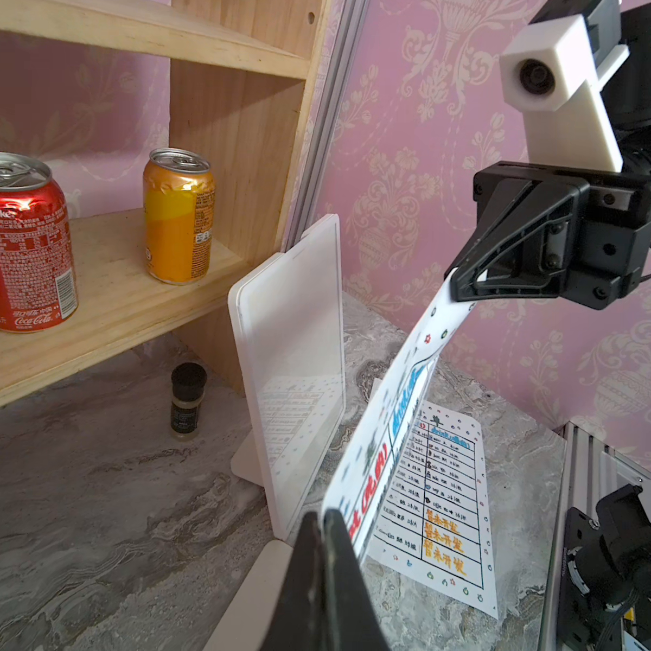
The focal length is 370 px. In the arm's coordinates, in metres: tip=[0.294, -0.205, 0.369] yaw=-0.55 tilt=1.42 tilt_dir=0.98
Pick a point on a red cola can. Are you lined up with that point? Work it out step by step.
Red cola can: pixel (3, 195)
Where the gripper would land if lowered straight down: below the image
Error right in the image ≈ -0.201 m
Error up in the image ≈ 0.181 m
Image right, in the arm's axes = (cos(yaw), sin(yaw)) = (cos(-0.55), sin(-0.55)) = (0.853, -0.523)
Image up, in the arm's axes = (-sin(yaw), cos(yaw)) = (0.523, 0.853)
Move = error right * image right + error up * image up = -0.201 * (0.853, -0.523) + 0.181 * (0.523, 0.853) = (-0.077, 0.260) m
Target = tip + move = (0.294, -0.205) + (-0.077, 0.260) = (0.217, 0.055) m
Distance to move = sqrt((-0.077)^2 + 0.260^2) = 0.271 m
Lined up (within 0.02 m)? 0.271 >= 0.02, so no
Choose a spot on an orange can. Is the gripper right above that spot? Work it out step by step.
Orange can: pixel (177, 174)
Where the gripper would land if lowered straight down: below the image
Error right in the image ≈ -0.126 m
Error up in the image ≈ 0.283 m
Image right, in the arm's axes = (cos(yaw), sin(yaw)) = (cos(-0.55), sin(-0.55)) = (0.853, -0.523)
Image up, in the arm's axes = (-sin(yaw), cos(yaw)) = (0.523, 0.853)
Move = error right * image right + error up * image up = -0.126 * (0.853, -0.523) + 0.283 * (0.523, 0.853) = (0.041, 0.307) m
Target = tip + move = (0.294, -0.205) + (0.041, 0.307) = (0.335, 0.102) m
Distance to move = sqrt(0.041^2 + 0.307^2) = 0.310 m
Lined up (within 0.02 m)? 0.310 >= 0.02, so no
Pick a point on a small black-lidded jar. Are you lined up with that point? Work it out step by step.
Small black-lidded jar: pixel (187, 376)
Where the gripper would land if lowered straight down: below the image
Error right in the image ≈ -0.104 m
Error up in the image ≈ 0.277 m
Image right, in the arm's axes = (cos(yaw), sin(yaw)) = (cos(-0.55), sin(-0.55)) = (0.853, -0.523)
Image up, in the arm's axes = (-sin(yaw), cos(yaw)) = (0.523, 0.853)
Move = error right * image right + error up * image up = -0.104 * (0.853, -0.523) + 0.277 * (0.523, 0.853) = (0.056, 0.291) m
Target = tip + move = (0.294, -0.205) + (0.056, 0.291) = (0.350, 0.086) m
Distance to move = sqrt(0.056^2 + 0.291^2) = 0.296 m
Lined up (within 0.02 m)? 0.296 >= 0.02, so no
